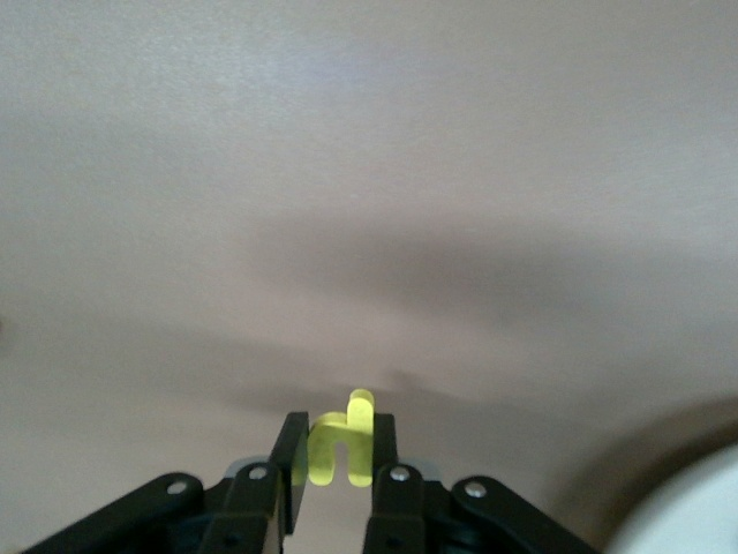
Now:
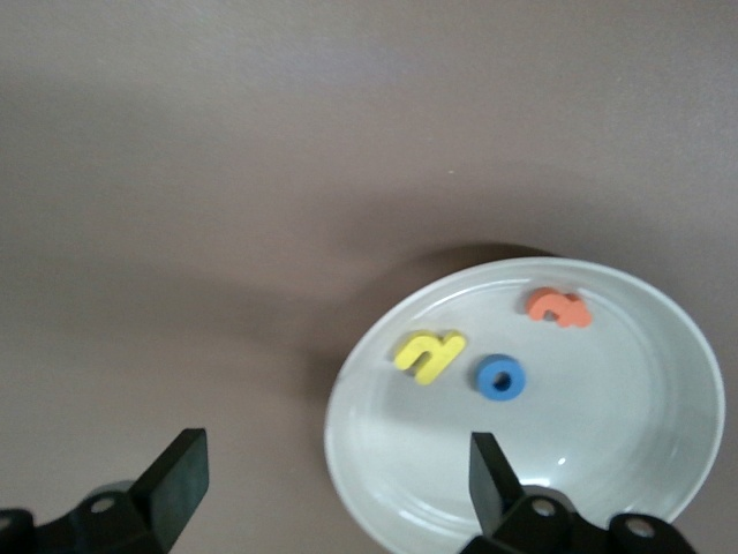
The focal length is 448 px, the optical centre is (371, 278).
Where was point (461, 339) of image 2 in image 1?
out of view
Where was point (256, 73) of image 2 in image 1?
[530, 208]
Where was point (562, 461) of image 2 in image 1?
out of view
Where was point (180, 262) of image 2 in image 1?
[407, 411]
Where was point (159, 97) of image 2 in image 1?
[412, 232]
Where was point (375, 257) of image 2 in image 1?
[640, 407]
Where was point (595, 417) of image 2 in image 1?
out of view
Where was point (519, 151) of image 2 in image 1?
out of view
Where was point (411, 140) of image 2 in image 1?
[699, 281]
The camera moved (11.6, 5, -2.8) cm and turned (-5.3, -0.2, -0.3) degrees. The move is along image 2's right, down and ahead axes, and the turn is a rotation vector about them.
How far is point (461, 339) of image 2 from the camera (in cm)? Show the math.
Match in image 1: out of view, so can't triangulate
Depth by eye ~ 22.6 cm
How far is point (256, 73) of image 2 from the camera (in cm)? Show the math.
Match in image 1: (530, 208)
Lens distortion: small
With the camera's turn undone = (530, 208) rotated by (5.3, 0.2, 0.3) degrees = (535, 166)
Disparity in x = 535 - 256 = 279 px
Pixels from centre = 535 - 371 = 164 px
Depth = (focal length * move right - pixels from centre * move ahead) / disparity = (448 * 11.6 - 164 * (-2.8)) / 279 = (5196.8 - (-459.2)) / 279 = 5656 / 279 = 20.3 cm
